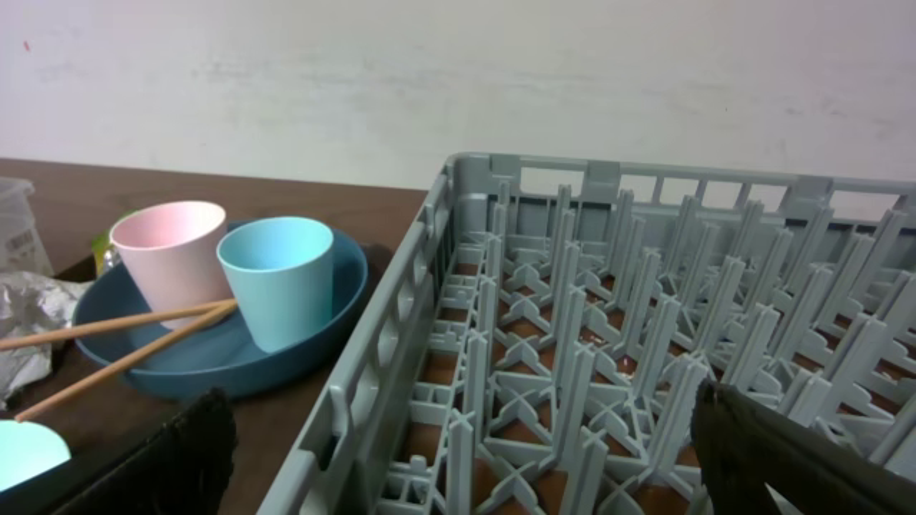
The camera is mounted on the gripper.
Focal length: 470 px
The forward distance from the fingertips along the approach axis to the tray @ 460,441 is 6.8 cm.
